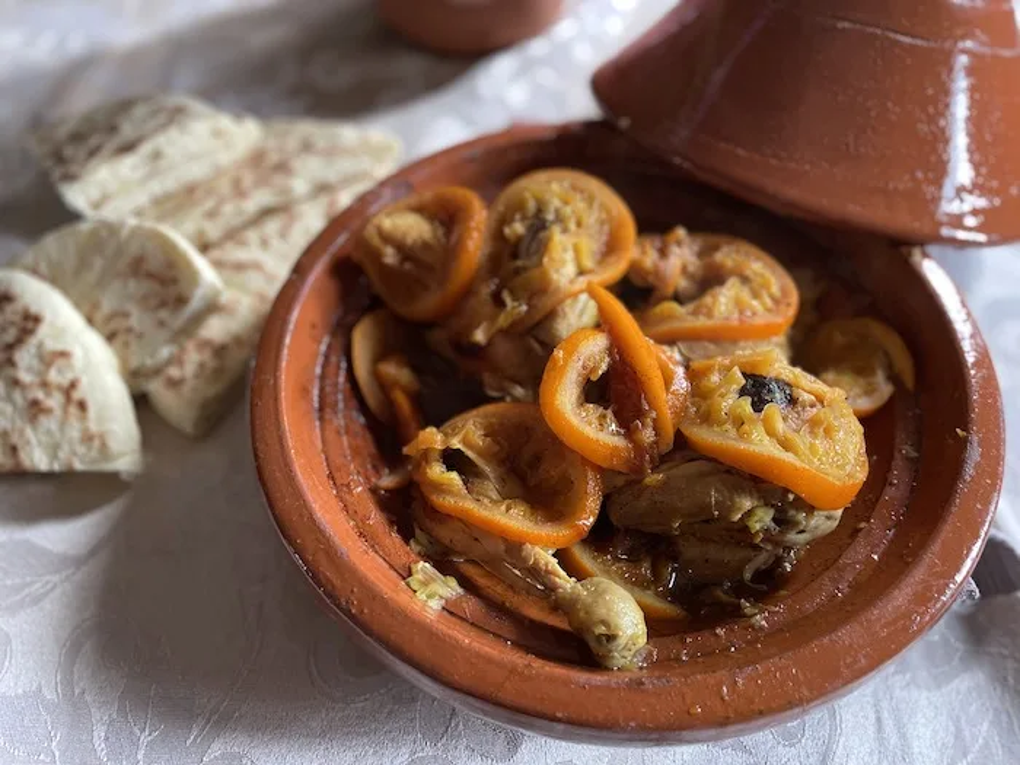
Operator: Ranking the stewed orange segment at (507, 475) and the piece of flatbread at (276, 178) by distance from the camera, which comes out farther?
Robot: The piece of flatbread.
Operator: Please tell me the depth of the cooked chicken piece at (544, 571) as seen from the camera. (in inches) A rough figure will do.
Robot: 18 inches.
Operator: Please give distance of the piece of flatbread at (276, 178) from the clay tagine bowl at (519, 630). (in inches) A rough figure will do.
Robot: 11 inches.
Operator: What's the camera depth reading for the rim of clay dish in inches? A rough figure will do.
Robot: 17 inches.
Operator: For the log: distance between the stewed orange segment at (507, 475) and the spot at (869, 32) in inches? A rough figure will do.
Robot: 9 inches.
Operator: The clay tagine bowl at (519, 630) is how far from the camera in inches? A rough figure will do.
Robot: 18 inches.
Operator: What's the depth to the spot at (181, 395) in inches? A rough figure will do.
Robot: 22 inches.
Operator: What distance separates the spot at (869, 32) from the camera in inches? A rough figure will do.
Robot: 21 inches.
